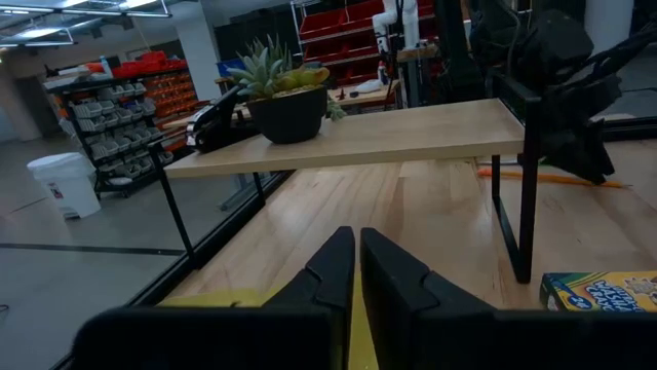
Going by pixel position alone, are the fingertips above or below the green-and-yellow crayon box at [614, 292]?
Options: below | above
above
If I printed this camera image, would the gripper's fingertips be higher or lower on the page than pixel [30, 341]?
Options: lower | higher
higher
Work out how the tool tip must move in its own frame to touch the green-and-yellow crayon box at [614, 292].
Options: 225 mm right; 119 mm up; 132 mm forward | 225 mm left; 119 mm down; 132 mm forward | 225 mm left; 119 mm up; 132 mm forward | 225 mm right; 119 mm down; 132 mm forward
225 mm right; 119 mm down; 132 mm forward
